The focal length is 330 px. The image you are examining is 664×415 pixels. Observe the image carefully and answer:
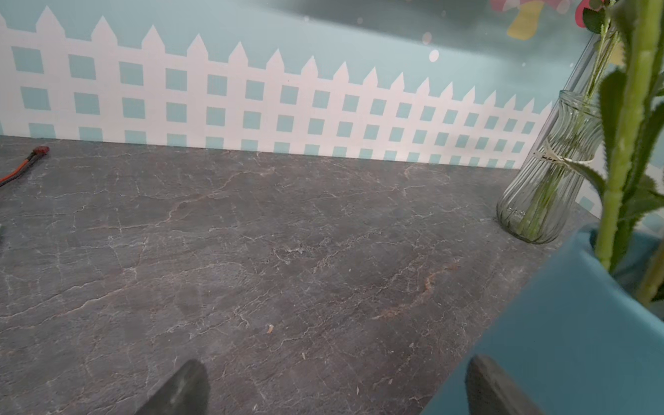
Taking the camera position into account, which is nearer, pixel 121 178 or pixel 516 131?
pixel 121 178

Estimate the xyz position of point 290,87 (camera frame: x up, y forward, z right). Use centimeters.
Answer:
(19.8, 57.9, -7.2)

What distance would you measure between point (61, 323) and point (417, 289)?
34.8 centimetres

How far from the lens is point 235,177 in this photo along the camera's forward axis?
19.71 inches

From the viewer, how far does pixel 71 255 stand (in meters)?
0.331

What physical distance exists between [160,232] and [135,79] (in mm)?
259

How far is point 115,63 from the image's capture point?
0.477m

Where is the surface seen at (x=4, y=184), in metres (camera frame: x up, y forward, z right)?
(0.025, 0.378, -0.368)

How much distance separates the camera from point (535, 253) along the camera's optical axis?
0.532m

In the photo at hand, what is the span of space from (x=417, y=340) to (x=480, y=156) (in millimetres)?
605

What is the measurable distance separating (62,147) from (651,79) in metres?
0.592

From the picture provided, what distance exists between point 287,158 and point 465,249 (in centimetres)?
32.2

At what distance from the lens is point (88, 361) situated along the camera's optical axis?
0.263 meters

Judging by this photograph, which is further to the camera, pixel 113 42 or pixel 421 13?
pixel 421 13

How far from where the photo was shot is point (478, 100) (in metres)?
0.725

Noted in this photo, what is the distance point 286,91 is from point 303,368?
1.416ft

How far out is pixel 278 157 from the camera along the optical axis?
0.581 m

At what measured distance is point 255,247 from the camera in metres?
0.397

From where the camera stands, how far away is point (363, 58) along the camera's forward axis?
0.590 meters

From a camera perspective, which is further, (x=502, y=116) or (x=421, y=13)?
(x=502, y=116)

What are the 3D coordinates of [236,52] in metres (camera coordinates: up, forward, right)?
(0.231, 0.520, -0.151)

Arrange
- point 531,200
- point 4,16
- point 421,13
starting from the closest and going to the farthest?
point 4,16 → point 531,200 → point 421,13

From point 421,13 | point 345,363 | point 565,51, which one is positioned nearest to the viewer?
point 345,363
